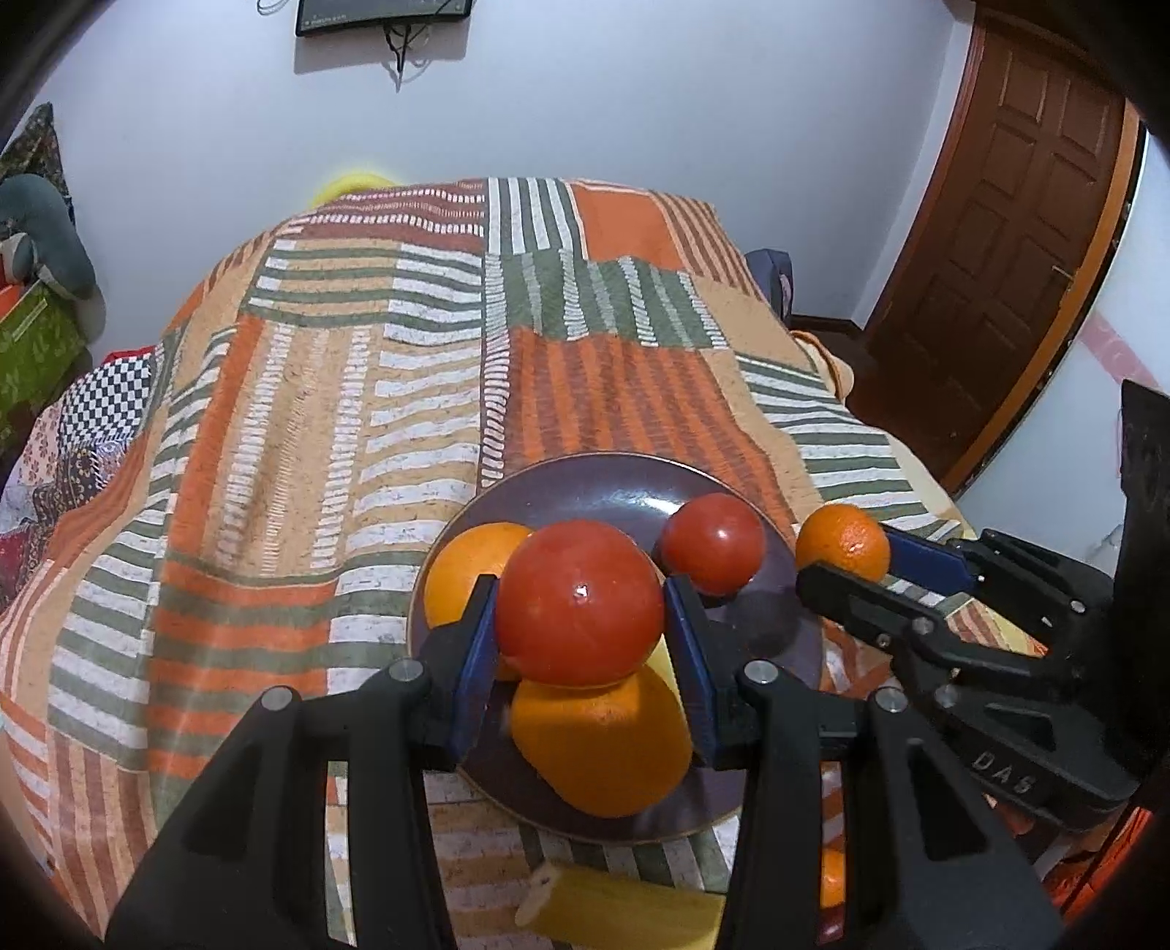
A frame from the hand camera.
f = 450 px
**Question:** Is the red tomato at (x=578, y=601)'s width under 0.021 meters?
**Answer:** No.

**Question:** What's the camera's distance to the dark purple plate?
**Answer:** 0.241 meters.

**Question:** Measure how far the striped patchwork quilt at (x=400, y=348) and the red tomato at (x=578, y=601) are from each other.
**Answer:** ~0.267 meters

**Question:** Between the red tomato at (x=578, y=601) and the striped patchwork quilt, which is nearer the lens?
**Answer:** The red tomato is nearer.

